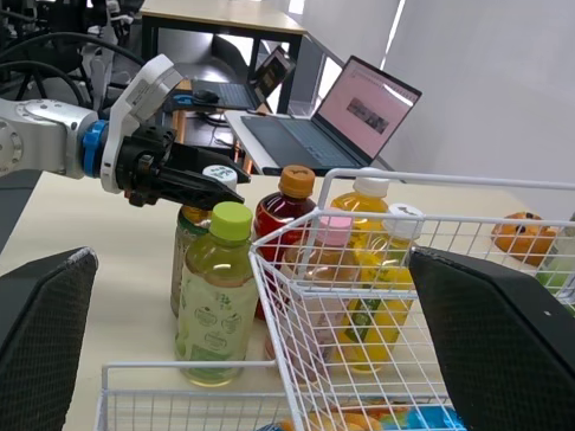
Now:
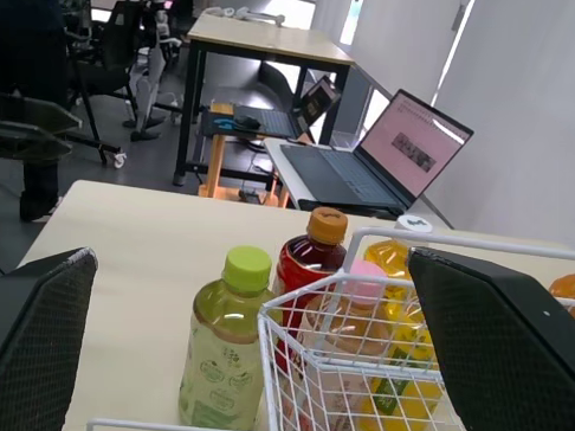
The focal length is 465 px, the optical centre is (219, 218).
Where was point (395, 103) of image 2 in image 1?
[348, 69]
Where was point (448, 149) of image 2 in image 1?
[399, 111]
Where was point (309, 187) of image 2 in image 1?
[271, 155]
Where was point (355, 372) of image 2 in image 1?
[332, 296]
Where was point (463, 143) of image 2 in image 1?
[412, 105]
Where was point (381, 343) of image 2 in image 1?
[351, 279]
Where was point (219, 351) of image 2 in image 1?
[211, 296]
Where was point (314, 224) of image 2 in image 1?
[285, 180]
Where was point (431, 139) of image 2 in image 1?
[383, 102]
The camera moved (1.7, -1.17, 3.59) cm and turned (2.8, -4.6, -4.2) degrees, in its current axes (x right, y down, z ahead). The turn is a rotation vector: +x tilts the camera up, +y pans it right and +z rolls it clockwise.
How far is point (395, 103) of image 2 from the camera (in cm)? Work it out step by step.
Match in image 1: (348, 69)
Lens distortion: small
Corrected for the turn = (348, 69) rotated by (-2.8, 4.6, 4.2) degrees = (397, 101)
Shift in x = 397 - 395 = 2 px, too small to triangulate
Depth by eye: about 121.3 cm
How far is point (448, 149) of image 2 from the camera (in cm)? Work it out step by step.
Match in image 1: (399, 111)
Lens distortion: small
Corrected for the turn = (399, 111) rotated by (-2.8, 4.6, 4.2) degrees = (448, 146)
Shift in y = 146 - 149 = -3 px, too small to triangulate
Depth by eye: about 100.0 cm
